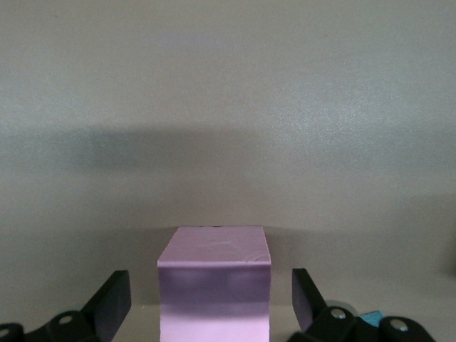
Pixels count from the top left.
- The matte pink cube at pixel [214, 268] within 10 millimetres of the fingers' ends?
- No.
